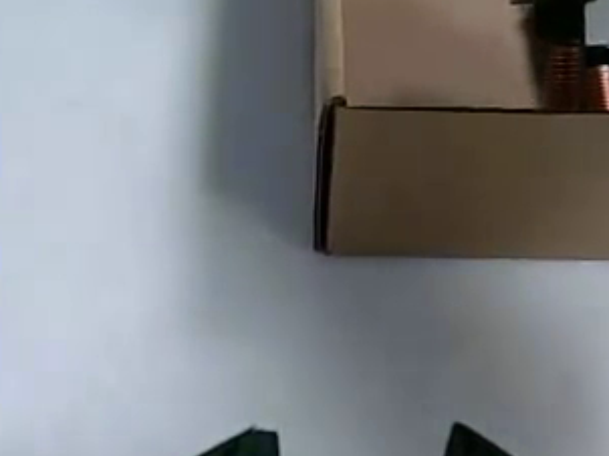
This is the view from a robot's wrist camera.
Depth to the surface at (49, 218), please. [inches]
9.4
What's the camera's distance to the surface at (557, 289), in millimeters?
229
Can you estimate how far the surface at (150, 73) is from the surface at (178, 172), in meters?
0.042
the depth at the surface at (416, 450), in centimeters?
19.8
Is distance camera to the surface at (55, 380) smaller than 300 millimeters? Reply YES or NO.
YES.
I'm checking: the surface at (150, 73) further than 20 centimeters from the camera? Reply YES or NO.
YES.
